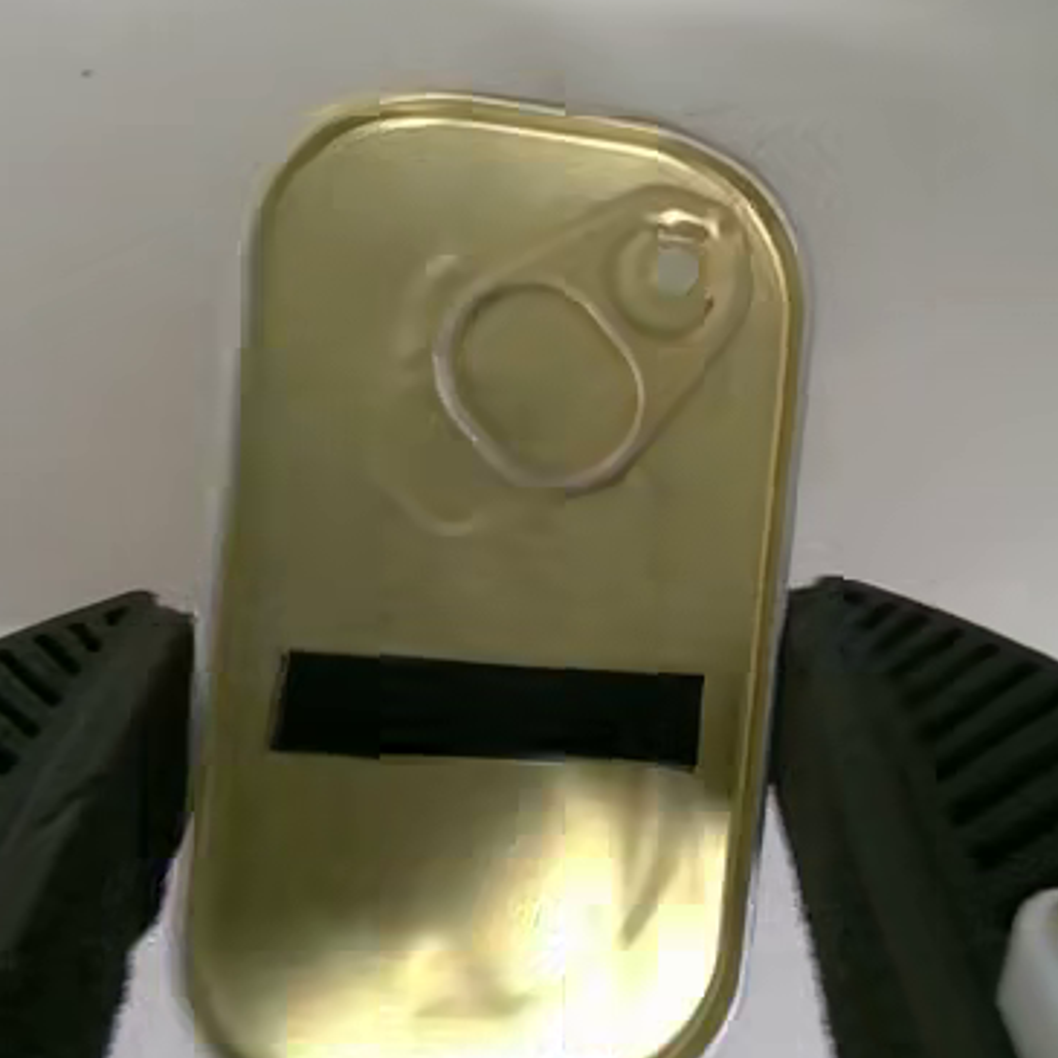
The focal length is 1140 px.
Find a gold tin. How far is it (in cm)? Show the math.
Pixel: (491, 589)
Edge pixels: (215, 591), (774, 645)
Apparent size = sqrt((774 - 215)^2 + (645 - 591)^2) = 562 px
Physical size ≈ 5.6 cm
Distance from the camera = focal length * physical size / apparent size = 1140 * 5.6 / 562 = 11.4 cm
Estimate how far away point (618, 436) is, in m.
0.11
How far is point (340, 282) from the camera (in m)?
0.11
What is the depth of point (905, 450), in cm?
16.0
